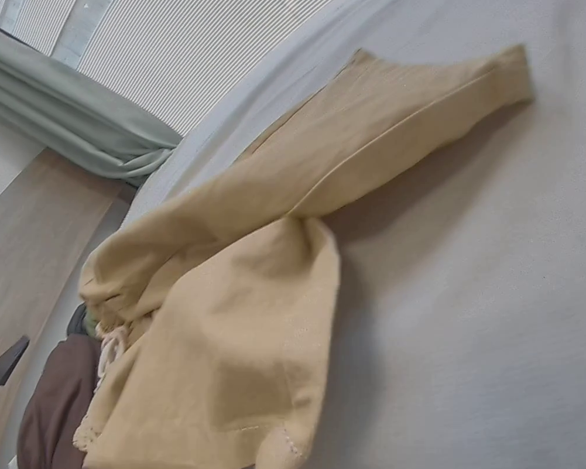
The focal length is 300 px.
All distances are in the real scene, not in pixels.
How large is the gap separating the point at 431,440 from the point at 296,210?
0.337 feet

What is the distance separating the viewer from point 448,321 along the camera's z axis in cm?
9.5

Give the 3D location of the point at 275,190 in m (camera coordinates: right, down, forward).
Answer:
(-0.008, -0.021, 0.141)

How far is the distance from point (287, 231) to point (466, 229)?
0.237ft

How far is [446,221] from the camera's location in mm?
119

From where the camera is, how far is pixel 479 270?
0.098m

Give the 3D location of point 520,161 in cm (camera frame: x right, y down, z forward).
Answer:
(9.1, -3.4, 11.0)

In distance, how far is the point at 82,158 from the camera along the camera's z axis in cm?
109.6

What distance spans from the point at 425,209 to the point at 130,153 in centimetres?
131.5

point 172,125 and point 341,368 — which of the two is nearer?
point 341,368

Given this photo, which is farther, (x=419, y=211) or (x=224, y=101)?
(x=224, y=101)

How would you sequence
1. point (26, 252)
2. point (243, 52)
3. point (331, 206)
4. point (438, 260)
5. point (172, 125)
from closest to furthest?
point (438, 260) < point (331, 206) < point (26, 252) < point (243, 52) < point (172, 125)

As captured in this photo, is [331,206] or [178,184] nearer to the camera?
[331,206]

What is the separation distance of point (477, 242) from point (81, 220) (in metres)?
1.283

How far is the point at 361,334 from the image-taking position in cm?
11.7

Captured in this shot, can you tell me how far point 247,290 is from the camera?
11.7cm

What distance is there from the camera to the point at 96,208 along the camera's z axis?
3.625 feet

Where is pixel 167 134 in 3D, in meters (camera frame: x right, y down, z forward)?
(-0.512, -0.438, 1.221)

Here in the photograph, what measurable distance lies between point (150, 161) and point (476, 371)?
1340mm

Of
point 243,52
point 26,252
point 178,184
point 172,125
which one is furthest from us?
point 172,125

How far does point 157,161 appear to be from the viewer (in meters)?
1.193

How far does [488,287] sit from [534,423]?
46mm

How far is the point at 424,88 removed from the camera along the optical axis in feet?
0.401
